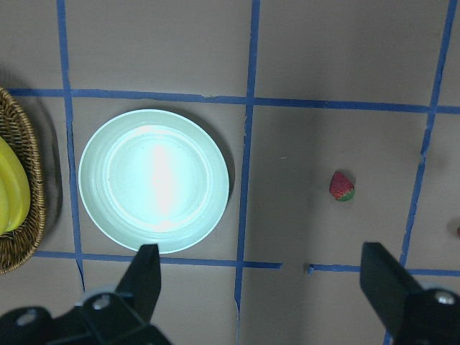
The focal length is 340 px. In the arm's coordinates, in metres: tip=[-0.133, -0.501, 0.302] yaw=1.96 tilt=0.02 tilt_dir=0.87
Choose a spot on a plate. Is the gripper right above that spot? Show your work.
Plate: at (154, 174)
Going straight down, the gripper lands at: (247, 150)
Offset right in the image ≈ -0.128 m
Offset up in the image ≈ -0.030 m
Image right, in the arm's axes = (cos(yaw), sin(yaw)) = (cos(1.96), sin(1.96)) = (-0.379, 0.925)
Image up, in the arm's axes = (-sin(yaw), cos(yaw)) = (-0.925, -0.379)
Move = offset right · image right + offset up · image up = -0.128 · (-0.379, 0.925) + (-0.030) · (-0.925, -0.379) = (0.076, -0.107) m
Goal = tip + move = (-0.133, -0.501) + (0.076, -0.107) = (-0.057, -0.608) m
Length of the move = √(0.076² + (-0.107)²) = 0.131 m
Lined up (within 0.02 m)? 0.131 ≥ 0.02, so no
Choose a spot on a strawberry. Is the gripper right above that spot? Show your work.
Strawberry: at (341, 187)
Going straight down, the gripper lands at: (247, 150)
Offset right in the image ≈ 0.121 m
Offset up in the image ≈ -0.047 m
Image right, in the arm's axes = (cos(yaw), sin(yaw)) = (cos(1.96), sin(1.96)) = (-0.379, 0.925)
Image up, in the arm's axes = (-sin(yaw), cos(yaw)) = (-0.925, -0.379)
Move = offset right · image right + offset up · image up = 0.121 · (-0.379, 0.925) + (-0.047) · (-0.925, -0.379) = (-0.002, 0.130) m
Goal = tip + move = (-0.133, -0.501) + (-0.002, 0.130) = (-0.135, -0.371) m
Length of the move = √((-0.002)² + 0.130²) = 0.130 m
Lined up (within 0.02 m)? 0.130 ≥ 0.02, so no
